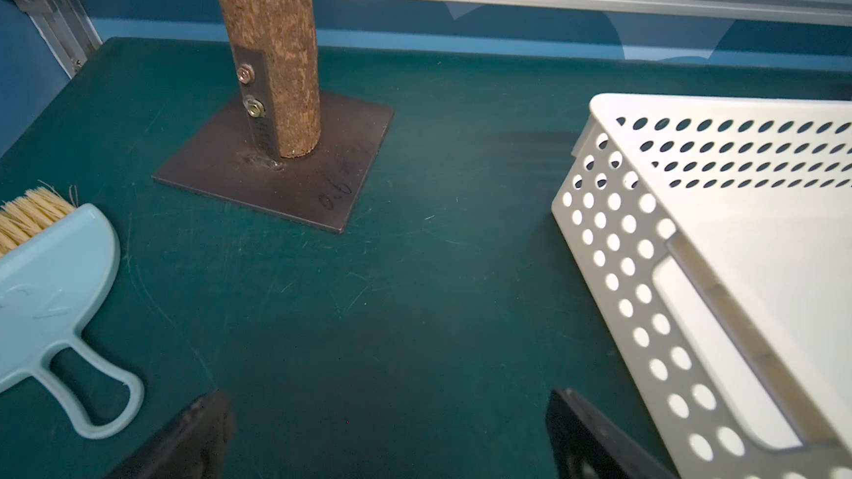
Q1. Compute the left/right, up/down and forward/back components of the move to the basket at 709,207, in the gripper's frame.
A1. Right by 241 millimeters, then down by 24 millimeters, then forward by 160 millimeters.

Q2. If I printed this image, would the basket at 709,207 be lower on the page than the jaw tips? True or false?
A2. False.

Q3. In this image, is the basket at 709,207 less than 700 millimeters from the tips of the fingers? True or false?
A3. True.

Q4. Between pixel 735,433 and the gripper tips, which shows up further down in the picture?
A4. Pixel 735,433.

